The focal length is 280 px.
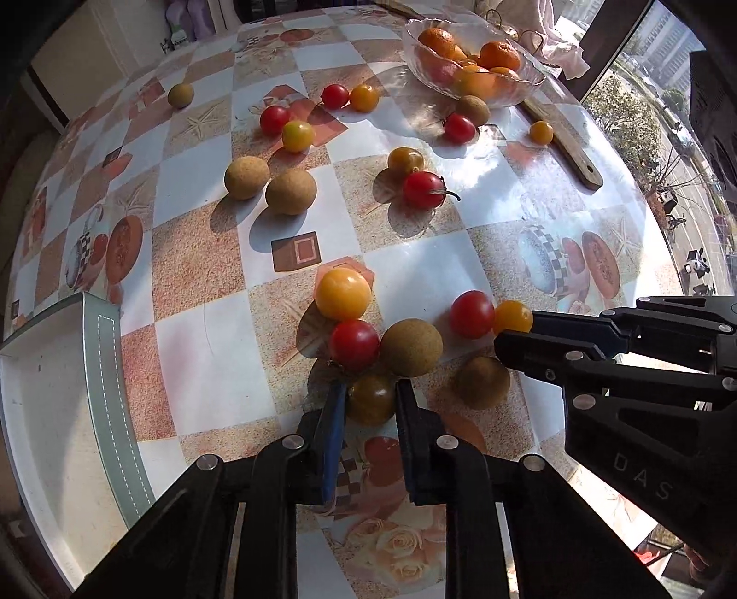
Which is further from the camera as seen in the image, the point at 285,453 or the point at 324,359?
the point at 324,359

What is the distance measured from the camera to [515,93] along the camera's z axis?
5.72 inches

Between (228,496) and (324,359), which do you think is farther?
(324,359)

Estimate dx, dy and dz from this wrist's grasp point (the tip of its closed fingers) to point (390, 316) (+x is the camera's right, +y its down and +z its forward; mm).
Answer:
(10, -34, 10)

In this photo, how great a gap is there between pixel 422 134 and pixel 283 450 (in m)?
0.200

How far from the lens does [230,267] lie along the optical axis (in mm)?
140

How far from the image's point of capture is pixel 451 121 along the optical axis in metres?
0.154

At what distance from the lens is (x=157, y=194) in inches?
5.80

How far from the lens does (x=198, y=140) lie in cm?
15.9

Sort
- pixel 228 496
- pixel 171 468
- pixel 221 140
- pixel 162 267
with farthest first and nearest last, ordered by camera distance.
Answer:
1. pixel 221 140
2. pixel 162 267
3. pixel 171 468
4. pixel 228 496

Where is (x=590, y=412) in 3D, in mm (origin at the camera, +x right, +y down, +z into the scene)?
(56, 25, 54)

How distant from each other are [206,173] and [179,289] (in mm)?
83

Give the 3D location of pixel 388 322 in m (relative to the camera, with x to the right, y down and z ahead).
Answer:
(0.008, 0.004, 0.139)

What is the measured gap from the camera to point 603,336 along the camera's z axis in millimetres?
94

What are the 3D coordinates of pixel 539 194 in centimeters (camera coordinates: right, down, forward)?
(12.1, -8.6, 16.6)

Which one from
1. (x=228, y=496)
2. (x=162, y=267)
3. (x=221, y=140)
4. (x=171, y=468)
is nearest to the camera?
(x=228, y=496)

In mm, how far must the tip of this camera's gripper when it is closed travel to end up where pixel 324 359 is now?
26

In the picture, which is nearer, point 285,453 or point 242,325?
point 285,453

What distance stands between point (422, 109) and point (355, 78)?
69mm

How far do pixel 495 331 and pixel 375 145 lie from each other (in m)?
0.137

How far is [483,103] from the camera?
0.154 metres

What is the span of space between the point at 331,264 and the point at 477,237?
0.085m

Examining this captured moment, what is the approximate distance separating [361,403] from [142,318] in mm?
138

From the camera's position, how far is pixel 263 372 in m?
0.130

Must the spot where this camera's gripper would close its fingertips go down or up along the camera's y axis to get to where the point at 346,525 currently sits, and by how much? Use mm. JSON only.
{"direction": "down", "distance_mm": 73}

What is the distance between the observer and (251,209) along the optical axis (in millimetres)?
148

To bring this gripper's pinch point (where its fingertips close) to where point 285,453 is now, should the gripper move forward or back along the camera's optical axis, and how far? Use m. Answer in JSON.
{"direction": "back", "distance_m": 0.058}
